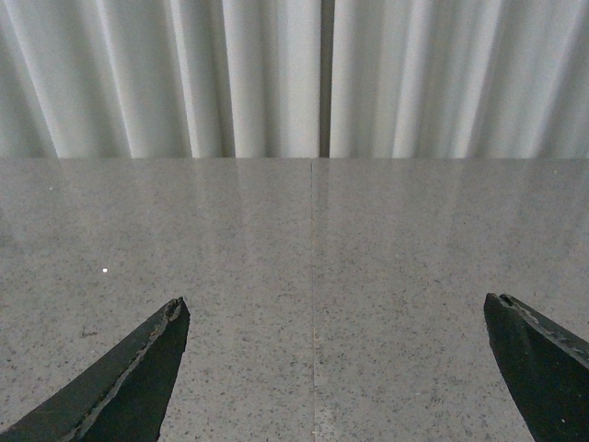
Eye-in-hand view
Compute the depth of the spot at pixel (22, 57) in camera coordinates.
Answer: 62.2 centimetres.
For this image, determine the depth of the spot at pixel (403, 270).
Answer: 39.0 centimetres.
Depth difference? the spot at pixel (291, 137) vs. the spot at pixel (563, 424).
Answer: 62.2 centimetres.
